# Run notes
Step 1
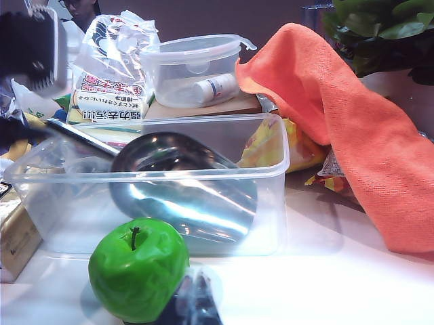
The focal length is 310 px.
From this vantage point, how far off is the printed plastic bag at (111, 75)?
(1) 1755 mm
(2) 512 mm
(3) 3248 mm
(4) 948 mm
(2)
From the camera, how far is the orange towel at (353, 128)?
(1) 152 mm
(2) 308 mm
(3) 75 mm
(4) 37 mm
(2)
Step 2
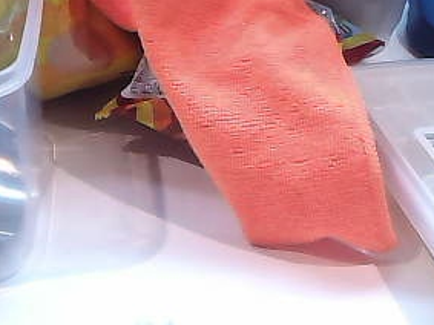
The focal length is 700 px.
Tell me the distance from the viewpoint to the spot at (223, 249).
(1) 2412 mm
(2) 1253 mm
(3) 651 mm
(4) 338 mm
(4)
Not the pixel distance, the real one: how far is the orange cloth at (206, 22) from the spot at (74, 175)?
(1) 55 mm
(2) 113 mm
(2)
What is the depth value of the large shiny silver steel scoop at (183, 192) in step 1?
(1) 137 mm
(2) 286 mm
(2)
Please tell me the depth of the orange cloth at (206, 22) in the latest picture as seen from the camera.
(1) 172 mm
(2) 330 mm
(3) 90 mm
(2)
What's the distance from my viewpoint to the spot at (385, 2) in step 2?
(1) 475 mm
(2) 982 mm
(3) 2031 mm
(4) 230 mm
(1)
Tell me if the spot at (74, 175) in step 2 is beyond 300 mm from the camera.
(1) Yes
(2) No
(1)
